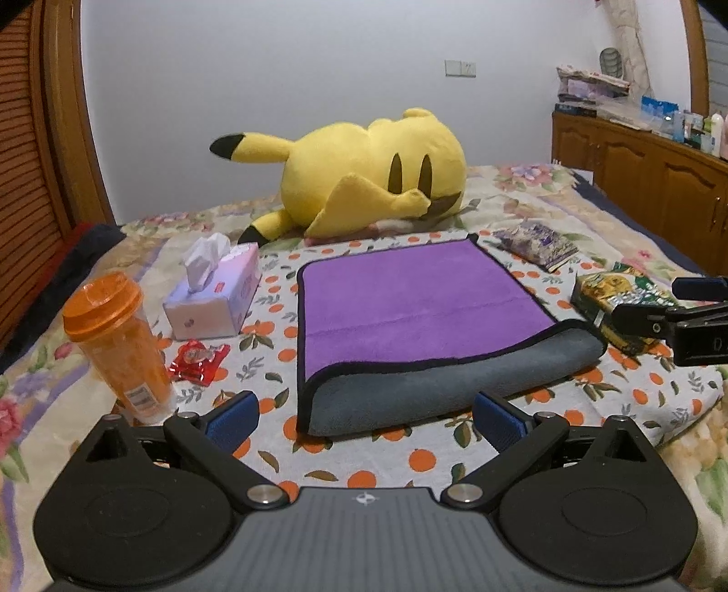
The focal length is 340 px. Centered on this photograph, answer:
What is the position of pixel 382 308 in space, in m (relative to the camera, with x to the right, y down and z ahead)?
(0.019, -0.007, 0.407)

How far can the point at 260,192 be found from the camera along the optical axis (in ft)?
5.310

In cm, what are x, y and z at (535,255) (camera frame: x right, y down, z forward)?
(26.3, -9.2, 47.7)

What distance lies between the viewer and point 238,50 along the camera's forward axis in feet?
3.847

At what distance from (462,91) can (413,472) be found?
1828mm

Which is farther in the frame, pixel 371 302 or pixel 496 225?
pixel 496 225

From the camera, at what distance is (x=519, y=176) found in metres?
0.943

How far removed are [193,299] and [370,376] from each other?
0.231 meters

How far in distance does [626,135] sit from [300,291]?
161.0cm

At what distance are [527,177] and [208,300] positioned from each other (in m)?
0.993

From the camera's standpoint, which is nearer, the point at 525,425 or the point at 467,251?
the point at 525,425

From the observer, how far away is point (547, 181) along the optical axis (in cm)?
90.7

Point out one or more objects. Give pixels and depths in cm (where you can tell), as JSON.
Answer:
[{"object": "yellow plush", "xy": [364, 178]}, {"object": "tissue box", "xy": [214, 296], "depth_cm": 35.9}, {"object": "red wrapper", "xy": [198, 362], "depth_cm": 33.2}, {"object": "orange bottle", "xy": [114, 346], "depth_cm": 22.1}, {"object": "towel", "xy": [423, 301], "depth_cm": 41.3}, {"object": "orange-print cloth", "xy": [273, 364], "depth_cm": 34.3}]

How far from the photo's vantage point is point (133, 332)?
0.235 metres

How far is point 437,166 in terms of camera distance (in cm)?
61.3

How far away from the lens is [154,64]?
1.092 m

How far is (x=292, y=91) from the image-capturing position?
135.3 centimetres

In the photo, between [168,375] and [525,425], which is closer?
[525,425]
